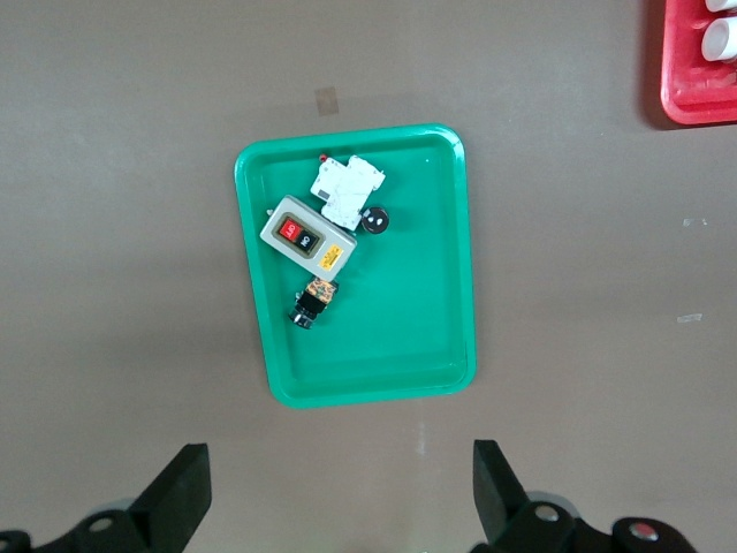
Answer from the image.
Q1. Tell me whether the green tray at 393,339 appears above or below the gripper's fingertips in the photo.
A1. above

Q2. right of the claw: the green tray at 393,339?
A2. yes

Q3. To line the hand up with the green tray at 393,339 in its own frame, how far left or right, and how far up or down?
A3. 3.7 centimeters to the right; 5.0 centimeters down

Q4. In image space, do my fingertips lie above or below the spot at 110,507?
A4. above

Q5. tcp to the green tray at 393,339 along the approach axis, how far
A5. 41.7 centimeters

